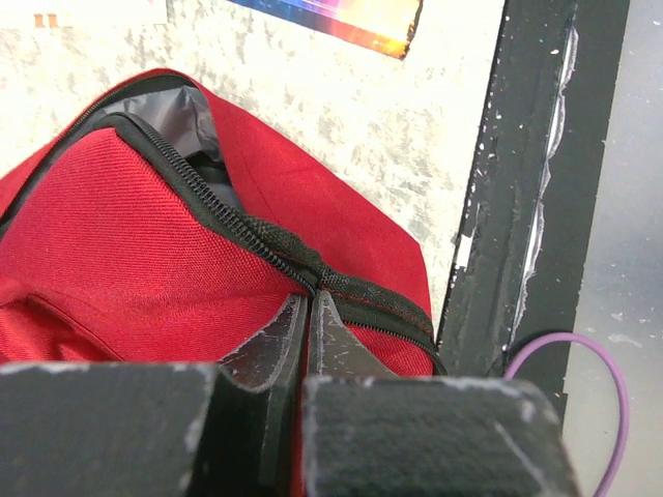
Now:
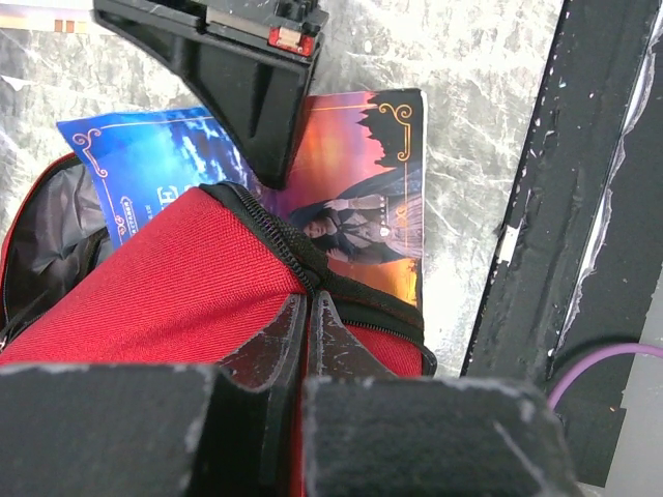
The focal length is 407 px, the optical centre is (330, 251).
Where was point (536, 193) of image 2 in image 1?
[483, 206]
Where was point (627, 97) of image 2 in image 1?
[547, 129]
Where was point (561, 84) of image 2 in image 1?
[498, 116]
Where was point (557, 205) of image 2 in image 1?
[501, 217]
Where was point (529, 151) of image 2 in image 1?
[476, 170]
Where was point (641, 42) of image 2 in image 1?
[553, 87]
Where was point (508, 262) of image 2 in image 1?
[464, 268]
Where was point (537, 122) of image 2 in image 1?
[481, 146]
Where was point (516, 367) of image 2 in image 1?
[476, 363]
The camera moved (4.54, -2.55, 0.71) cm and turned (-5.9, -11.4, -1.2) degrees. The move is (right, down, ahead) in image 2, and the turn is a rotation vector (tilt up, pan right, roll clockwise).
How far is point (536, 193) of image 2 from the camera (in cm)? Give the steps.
Same point in image 1: (483, 206)
Lens distortion: small
With the camera's turn undone = (483, 206) rotated by (5.9, 11.4, 1.2) degrees = (590, 160)
Parallax in x = 590 − 536 = 54 px
Pixels from centre = 590 − 330 = 260 px
Depth = (focal length × move right − pixels from centre × move ahead) ÷ parallax = (407 × 4.54 − 260 × 0.71) ÷ 54 = (1847.78 − 184.6) ÷ 54 = 1663.18 ÷ 54 = 30.8 cm
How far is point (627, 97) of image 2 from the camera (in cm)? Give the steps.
Same point in image 1: (547, 129)
Lens distortion: small
With the camera's turn undone = (547, 129) rotated by (5.9, 11.4, 1.2) degrees = (681, 66)
Parallax in x = 681 − 627 = 54 px
Pixels from centre = 681 − 330 = 351 px
Depth = (focal length × move right − pixels from centre × move ahead) ÷ parallax = (407 × 4.54 − 351 × 0.71) ÷ 54 = (1847.78 − 249.21) ÷ 54 = 1598.57 ÷ 54 = 29.6 cm
